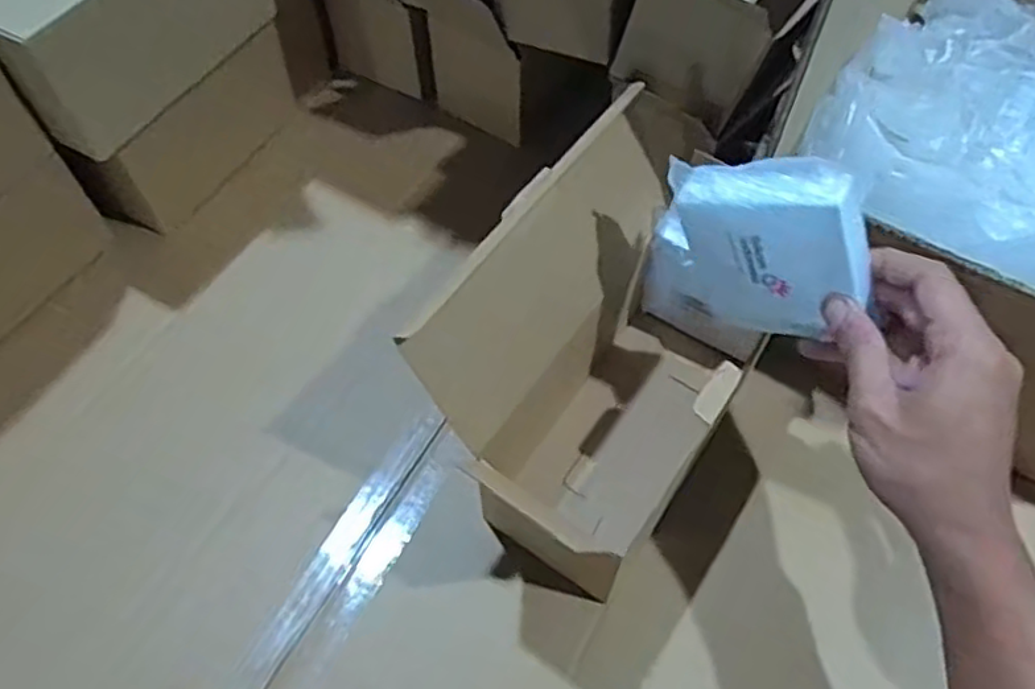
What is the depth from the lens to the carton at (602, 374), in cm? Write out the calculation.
Edge pixels: (708, 137), (470, 470)
Actual size across the line of sight ≈ 23.5 cm
Apparent size = √((708 − 470)² + (470 − 137)²) = 409 px
Focal length ≈ 760 px
Depth = focal length × actual size ÷ apparent size = 760 × 23.5 ÷ 409 = 43.7 cm
